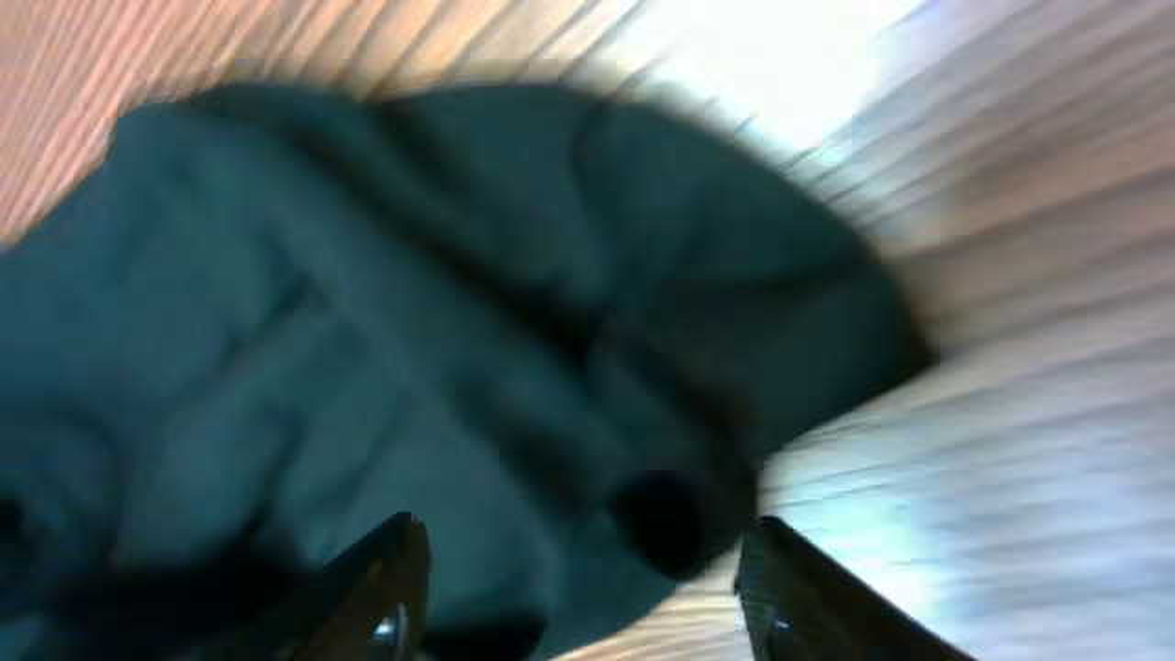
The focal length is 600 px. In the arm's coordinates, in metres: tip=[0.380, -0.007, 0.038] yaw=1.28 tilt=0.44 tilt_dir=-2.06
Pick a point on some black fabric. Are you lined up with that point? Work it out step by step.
Black fabric: pixel (470, 305)
Where the gripper would land: (670, 417)
Gap right in the picture ≈ -0.047 m
Gap up in the picture ≈ 0.022 m
Picture right, in the arm's axes = (cos(yaw), sin(yaw)) = (cos(1.28), sin(1.28)) = (0.287, 0.958)
Picture up, in the arm's axes = (-sin(yaw), cos(yaw)) = (-0.958, 0.287)
Move = gap right × picture right + gap up × picture up = -0.047 × (0.287, 0.958) + 0.022 × (-0.958, 0.287) = (-0.035, -0.039) m
Target = tip + move = (0.380, -0.007) + (-0.035, -0.039) = (0.345, -0.046) m
Distance to move = √((-0.035)² + (-0.039)²) = 0.052 m
Lined up (within 0.02 m)? 0.052 ≥ 0.02, so no
